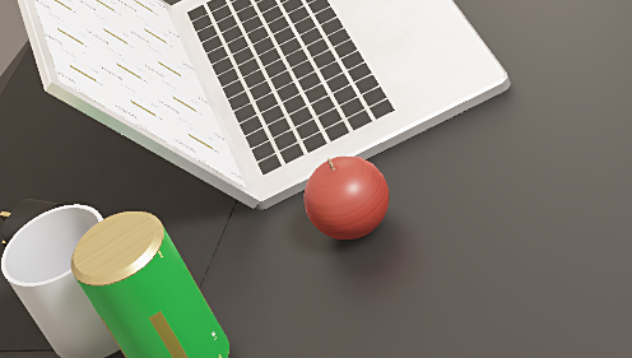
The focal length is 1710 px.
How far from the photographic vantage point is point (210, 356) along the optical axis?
45.10 inches

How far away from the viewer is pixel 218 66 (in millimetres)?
1416

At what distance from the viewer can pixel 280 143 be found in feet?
4.29

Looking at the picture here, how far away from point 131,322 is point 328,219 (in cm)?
16.5

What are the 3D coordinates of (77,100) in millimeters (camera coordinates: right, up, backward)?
(-165, 55, -1178)

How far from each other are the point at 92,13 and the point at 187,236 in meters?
0.20

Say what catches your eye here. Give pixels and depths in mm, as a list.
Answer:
- can [150,303]: 1098 mm
- laptop [255,52]: 1414 mm

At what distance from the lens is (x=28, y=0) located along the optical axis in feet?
4.15

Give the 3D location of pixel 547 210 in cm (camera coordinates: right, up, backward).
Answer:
(15.8, -2.2, -116.8)

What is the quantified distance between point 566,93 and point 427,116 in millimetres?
103

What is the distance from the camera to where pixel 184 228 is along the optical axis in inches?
50.88

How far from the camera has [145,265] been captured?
1084 millimetres

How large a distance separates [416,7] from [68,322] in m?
0.40

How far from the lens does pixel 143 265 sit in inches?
42.64

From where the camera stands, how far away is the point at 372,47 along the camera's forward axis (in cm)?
136.0
